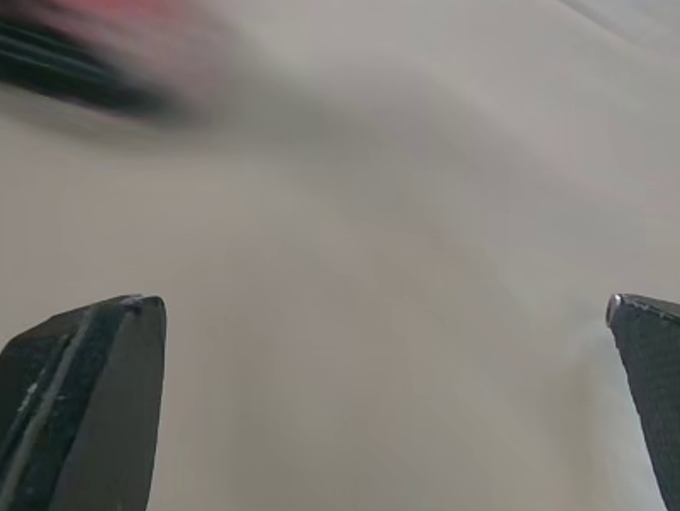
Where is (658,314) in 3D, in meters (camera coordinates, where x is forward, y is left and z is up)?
(0.090, -0.043, -0.008)

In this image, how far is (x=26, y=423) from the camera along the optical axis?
0.199 feet

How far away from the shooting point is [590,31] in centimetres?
44.5

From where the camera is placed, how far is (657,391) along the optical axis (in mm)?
90

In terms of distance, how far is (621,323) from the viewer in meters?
0.10

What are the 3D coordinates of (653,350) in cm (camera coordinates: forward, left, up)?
(9.1, -4.3, -1.3)

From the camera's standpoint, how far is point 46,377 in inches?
2.61

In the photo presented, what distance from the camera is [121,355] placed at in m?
0.08

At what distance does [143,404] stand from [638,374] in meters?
0.07

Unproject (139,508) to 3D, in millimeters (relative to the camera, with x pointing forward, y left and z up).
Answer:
(80, 25, -31)

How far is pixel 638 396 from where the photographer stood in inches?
3.76

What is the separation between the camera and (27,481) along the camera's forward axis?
0.06 metres

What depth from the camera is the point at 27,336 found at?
7.4cm
